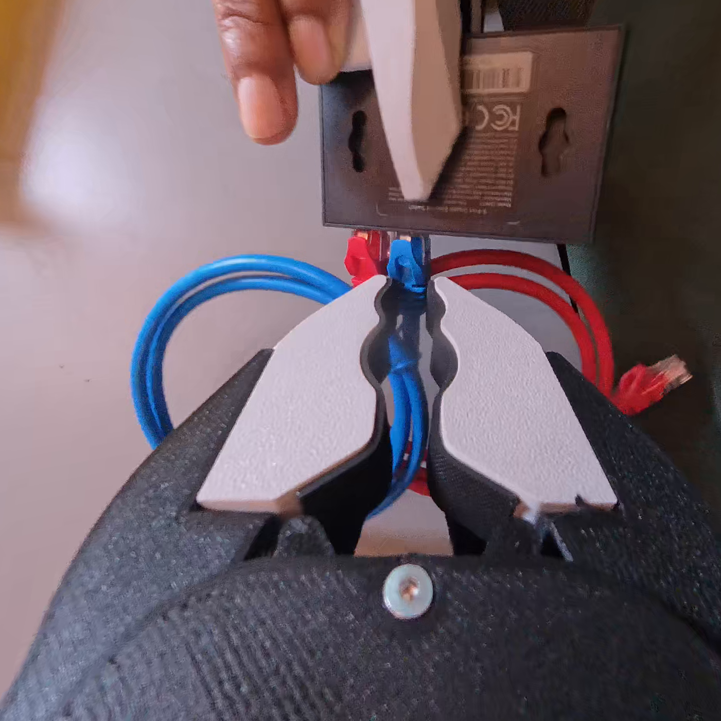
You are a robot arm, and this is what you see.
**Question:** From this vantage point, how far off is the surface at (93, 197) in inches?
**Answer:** 9.1 inches

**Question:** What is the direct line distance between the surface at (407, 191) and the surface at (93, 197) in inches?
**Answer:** 7.9 inches

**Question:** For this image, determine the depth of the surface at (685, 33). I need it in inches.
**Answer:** 5.5 inches

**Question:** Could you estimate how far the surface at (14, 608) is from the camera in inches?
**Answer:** 9.1 inches

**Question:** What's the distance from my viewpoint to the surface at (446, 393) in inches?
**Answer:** 3.3 inches

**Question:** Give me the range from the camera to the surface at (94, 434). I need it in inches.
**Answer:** 9.0 inches

